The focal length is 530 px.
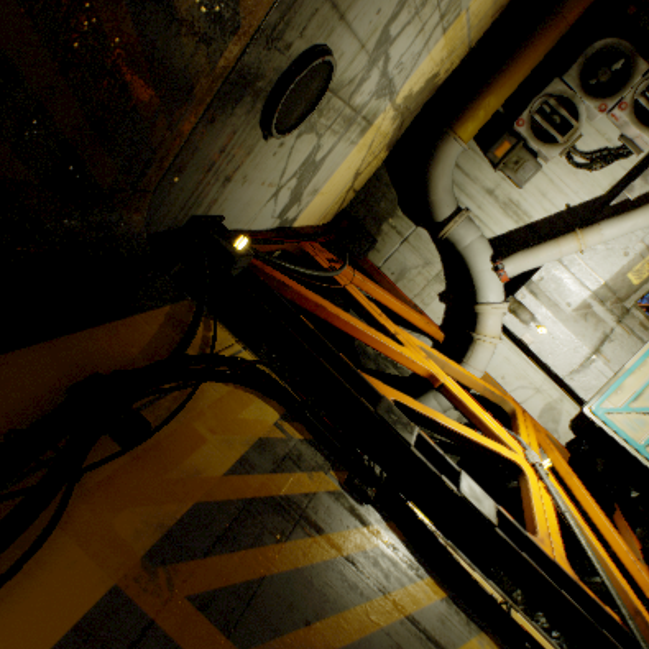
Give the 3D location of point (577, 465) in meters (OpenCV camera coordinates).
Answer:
(4.41, 2.49, 8.97)

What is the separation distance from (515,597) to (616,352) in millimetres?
4212

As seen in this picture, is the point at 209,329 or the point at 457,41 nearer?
the point at 209,329

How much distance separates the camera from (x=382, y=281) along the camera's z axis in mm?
9414

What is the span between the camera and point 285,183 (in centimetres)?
601

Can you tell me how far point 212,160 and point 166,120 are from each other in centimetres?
87

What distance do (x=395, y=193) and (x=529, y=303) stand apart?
9.61 ft

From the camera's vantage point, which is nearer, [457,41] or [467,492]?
[467,492]

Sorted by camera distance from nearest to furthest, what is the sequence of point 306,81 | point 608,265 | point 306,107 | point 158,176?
point 158,176 → point 306,81 → point 306,107 → point 608,265

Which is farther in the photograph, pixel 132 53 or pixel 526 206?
pixel 526 206

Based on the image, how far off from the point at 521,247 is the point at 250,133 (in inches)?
231

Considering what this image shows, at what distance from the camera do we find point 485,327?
850 cm

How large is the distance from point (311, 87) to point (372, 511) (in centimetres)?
344

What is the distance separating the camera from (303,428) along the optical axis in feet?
12.0

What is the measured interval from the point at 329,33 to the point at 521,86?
5.32 metres

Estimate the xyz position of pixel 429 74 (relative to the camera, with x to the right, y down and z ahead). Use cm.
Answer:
(142, -335, 744)

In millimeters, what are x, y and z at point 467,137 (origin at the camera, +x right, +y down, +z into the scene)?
(2169, -2809, 8243)

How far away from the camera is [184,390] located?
3.08 metres

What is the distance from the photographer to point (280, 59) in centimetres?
396

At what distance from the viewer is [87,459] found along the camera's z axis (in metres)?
2.25

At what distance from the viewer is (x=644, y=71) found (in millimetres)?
7435

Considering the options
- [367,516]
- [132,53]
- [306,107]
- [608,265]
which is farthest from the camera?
[608,265]

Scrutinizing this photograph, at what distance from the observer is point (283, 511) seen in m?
2.84
